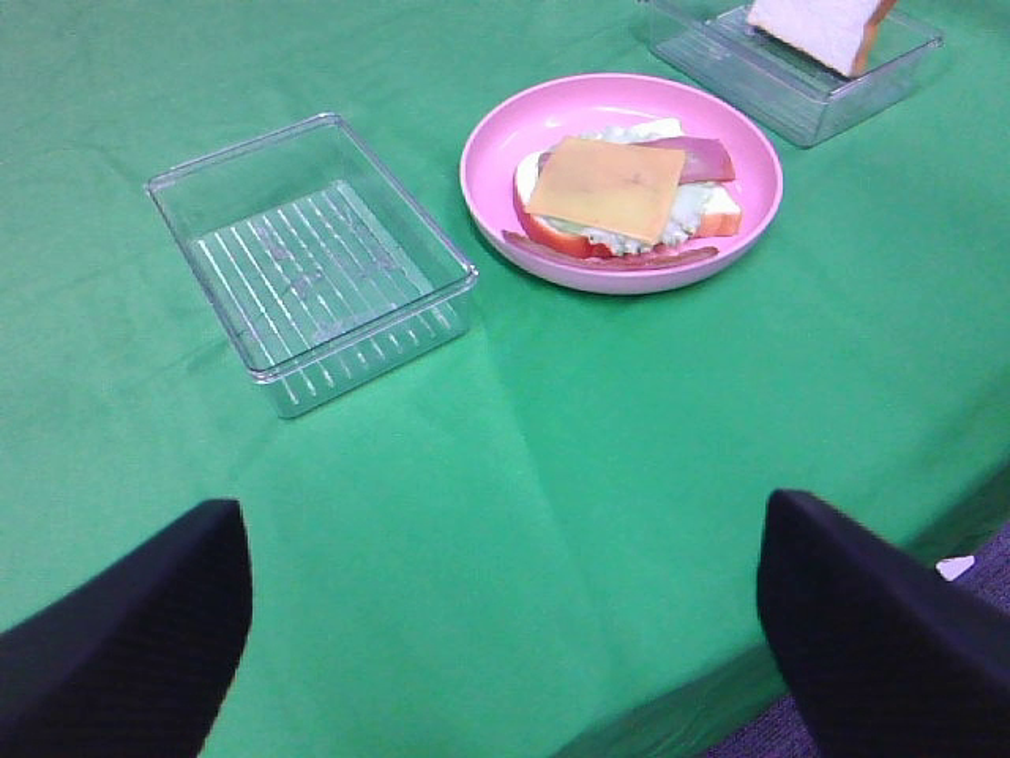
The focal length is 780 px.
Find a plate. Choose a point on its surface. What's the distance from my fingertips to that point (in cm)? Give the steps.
Where the fingertips would meet: at (501, 549), depth ≈ 12.1 cm
Plate: at (556, 109), depth ≈ 57.7 cm
Ahead = object depth − fingertip depth = 57.7 − 12.1 = 45.6 cm
Right of the fingertips ≈ 4.0 cm
Down from the fingertips ≈ -20.5 cm
Total distance = √(ahead² + right² + down²) = √(45.6² + 4.0² + (-20.5)²) = 50.2 cm
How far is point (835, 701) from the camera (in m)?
0.099
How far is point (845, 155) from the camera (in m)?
0.565
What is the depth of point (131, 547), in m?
0.383
